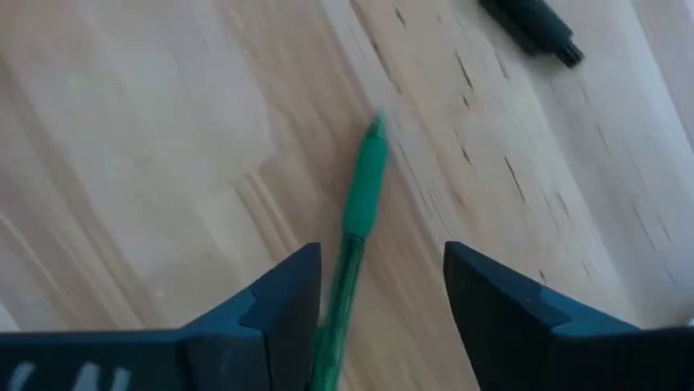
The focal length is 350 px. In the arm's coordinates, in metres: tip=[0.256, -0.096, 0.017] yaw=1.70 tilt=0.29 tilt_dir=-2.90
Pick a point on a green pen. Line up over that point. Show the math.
Green pen: at (360, 212)
Going straight down, the gripper lands at: (383, 239)
Gap right in the image ≈ -0.009 m
Gap up in the image ≈ 0.011 m
Image right, in the arm's axes = (cos(yaw), sin(yaw)) = (cos(1.70), sin(1.70)) = (-0.129, 0.992)
Image up, in the arm's axes = (-sin(yaw), cos(yaw)) = (-0.992, -0.129)
Move = gap right × image right + gap up × image up = -0.009 × (-0.129, 0.992) + 0.011 × (-0.992, -0.129) = (-0.010, -0.010) m
Target = tip + move = (0.256, -0.096) + (-0.010, -0.010) = (0.246, -0.106) m
Distance to move = √((-0.010)² + (-0.010)²) = 0.014 m
Lined up before moving (within 0.02 m)? 0.014 < 0.02, so yes
